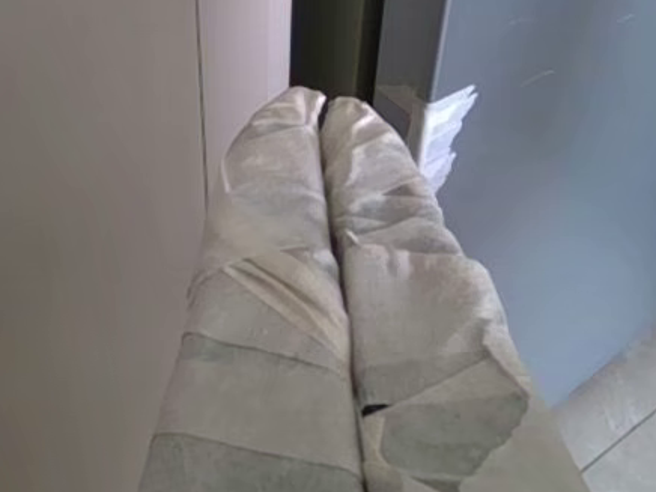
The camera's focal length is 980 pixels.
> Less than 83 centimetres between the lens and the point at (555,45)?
yes
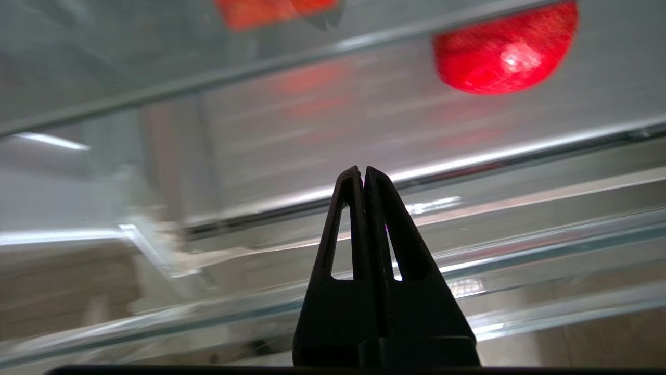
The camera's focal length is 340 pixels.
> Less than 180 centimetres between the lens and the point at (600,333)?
yes
